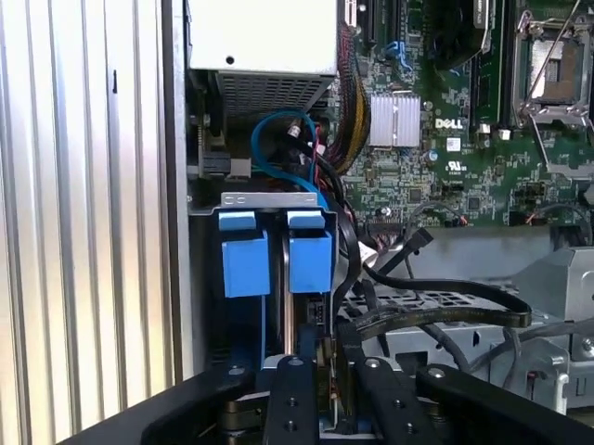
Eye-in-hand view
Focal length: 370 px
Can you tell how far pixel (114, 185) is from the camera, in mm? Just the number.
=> 299
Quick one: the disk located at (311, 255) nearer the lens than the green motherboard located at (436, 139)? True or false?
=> true
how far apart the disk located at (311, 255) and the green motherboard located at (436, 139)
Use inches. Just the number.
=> 8.2
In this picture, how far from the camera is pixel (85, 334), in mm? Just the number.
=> 305
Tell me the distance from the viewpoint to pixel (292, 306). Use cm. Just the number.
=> 17.9
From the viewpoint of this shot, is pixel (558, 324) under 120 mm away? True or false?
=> false
